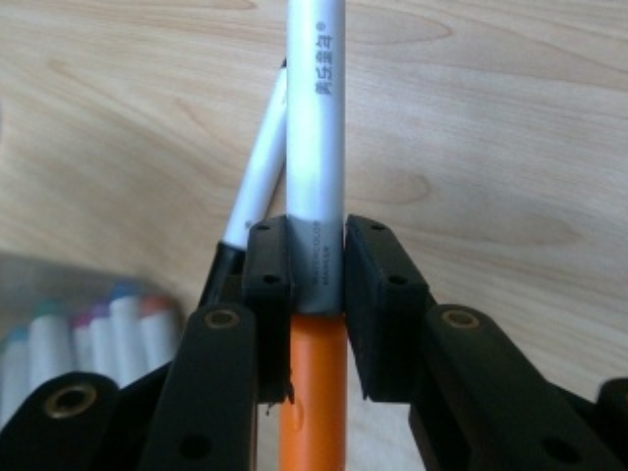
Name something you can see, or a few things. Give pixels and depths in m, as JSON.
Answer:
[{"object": "orange cap", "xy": [316, 391], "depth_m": 0.094}, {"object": "black-tipped marker", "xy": [256, 185], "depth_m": 0.182}]

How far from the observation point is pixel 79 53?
25.6cm

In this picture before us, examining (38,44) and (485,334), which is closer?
(485,334)

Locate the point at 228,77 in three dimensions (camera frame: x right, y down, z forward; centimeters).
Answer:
(-4.3, -8.0, 21.2)

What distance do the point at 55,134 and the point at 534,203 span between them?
0.864 feet

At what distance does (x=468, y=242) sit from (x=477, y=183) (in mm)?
22

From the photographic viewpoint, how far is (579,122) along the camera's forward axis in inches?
6.19

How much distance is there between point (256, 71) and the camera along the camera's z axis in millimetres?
207

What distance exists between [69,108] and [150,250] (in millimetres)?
115

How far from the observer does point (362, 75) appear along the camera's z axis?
0.187 meters

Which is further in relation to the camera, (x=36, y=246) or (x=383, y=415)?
(x=36, y=246)

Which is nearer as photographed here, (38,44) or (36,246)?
(36,246)

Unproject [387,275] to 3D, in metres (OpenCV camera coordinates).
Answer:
(0.013, 0.007, 0.078)

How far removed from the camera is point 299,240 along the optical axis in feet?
0.332

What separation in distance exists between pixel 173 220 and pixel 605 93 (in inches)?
7.31

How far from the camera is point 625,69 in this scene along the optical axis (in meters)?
0.155

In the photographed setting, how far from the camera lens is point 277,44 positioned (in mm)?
205

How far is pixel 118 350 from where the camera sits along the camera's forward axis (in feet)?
0.627
